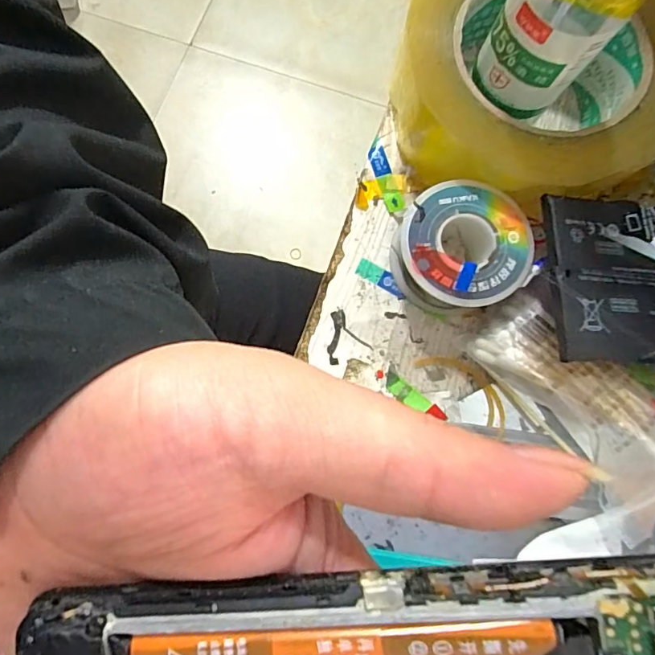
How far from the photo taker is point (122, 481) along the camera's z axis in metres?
0.087

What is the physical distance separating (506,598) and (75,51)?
0.208m

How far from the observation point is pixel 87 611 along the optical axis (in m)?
0.101

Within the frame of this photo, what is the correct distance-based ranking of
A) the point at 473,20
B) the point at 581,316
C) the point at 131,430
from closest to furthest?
the point at 131,430
the point at 581,316
the point at 473,20

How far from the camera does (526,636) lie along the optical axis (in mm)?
91

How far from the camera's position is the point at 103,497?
0.088 metres

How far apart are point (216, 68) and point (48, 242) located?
3.680 ft

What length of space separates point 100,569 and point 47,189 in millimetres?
89

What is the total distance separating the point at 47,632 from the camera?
3.94 inches

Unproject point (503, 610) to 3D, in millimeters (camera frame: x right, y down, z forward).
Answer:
(31, 49, 93)

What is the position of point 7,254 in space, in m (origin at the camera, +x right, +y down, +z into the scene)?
(-0.075, -0.017, 0.105)

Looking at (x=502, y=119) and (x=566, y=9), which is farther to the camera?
(x=502, y=119)

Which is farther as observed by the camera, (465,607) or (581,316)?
(581,316)

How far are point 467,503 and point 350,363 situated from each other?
0.438ft

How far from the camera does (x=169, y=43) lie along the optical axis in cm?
102.2

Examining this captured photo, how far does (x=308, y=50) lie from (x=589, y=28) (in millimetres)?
1077

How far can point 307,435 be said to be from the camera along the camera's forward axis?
88mm

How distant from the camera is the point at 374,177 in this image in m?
0.231

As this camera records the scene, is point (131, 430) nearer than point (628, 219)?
Yes

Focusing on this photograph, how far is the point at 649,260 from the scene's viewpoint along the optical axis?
196 millimetres

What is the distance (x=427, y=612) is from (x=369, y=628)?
0.037ft

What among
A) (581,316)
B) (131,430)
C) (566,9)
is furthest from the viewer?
(581,316)

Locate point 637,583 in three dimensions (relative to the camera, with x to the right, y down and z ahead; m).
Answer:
(0.054, 0.044, 0.092)
